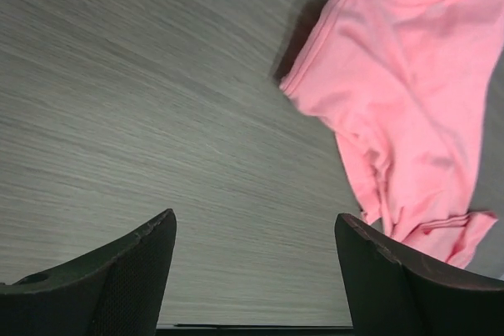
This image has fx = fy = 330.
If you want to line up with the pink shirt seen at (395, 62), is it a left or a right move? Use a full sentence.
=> Relative to the gripper, the pink shirt is on the right.
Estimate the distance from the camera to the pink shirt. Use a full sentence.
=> Relative to the camera, the pink shirt sits at a depth of 28 centimeters.
